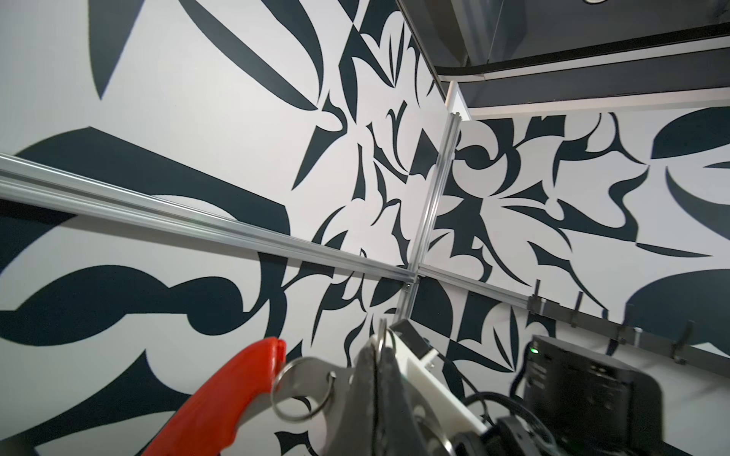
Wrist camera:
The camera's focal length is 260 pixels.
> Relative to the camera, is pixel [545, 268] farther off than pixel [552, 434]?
yes
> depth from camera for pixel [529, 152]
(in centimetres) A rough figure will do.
72
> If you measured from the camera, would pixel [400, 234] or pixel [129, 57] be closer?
pixel [129, 57]
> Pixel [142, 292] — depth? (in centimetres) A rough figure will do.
30
